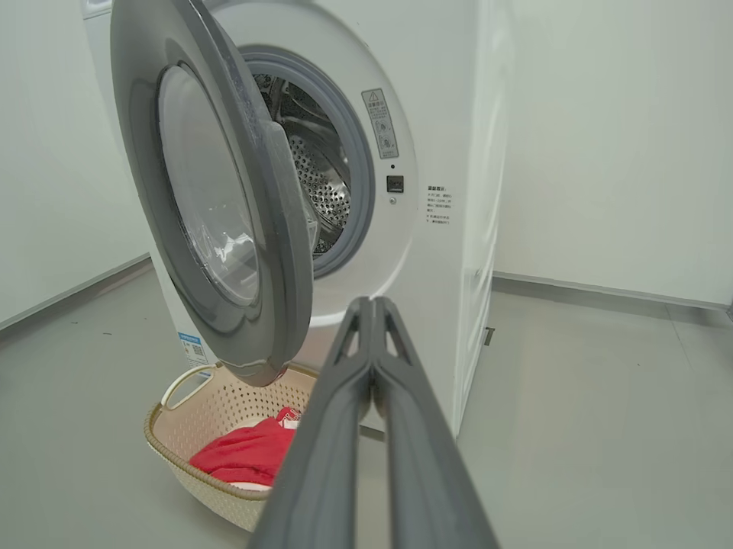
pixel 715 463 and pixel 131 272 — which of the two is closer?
pixel 715 463

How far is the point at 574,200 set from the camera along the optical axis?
0.931m

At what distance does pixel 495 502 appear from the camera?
544mm

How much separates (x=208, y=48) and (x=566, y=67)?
2.686 feet

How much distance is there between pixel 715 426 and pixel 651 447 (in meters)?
0.147

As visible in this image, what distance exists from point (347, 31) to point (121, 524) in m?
0.747

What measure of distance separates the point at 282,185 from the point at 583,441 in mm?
673

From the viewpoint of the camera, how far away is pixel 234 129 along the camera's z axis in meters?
0.289

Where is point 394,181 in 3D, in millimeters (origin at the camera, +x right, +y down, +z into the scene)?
(34, -116, 480)

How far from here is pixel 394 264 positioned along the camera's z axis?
0.521 m

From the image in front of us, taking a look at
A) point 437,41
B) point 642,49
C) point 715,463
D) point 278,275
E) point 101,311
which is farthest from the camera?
point 101,311

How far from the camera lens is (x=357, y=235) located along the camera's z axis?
1.726 feet

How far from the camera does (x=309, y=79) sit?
46.8 centimetres

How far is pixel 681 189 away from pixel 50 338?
1674mm

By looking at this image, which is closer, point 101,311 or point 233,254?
point 233,254

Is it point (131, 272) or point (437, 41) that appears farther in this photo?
point (131, 272)

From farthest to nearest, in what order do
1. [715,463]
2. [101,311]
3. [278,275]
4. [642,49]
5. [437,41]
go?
[101,311], [642,49], [715,463], [437,41], [278,275]

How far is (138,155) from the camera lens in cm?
57.6

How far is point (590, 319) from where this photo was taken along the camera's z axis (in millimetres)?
1000

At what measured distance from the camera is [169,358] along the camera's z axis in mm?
925

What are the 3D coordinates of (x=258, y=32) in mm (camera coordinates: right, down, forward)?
(-130, -290, 464)

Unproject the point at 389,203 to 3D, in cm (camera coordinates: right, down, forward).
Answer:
(2.9, -9.0, 49.4)

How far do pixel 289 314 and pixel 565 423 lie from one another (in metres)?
0.614
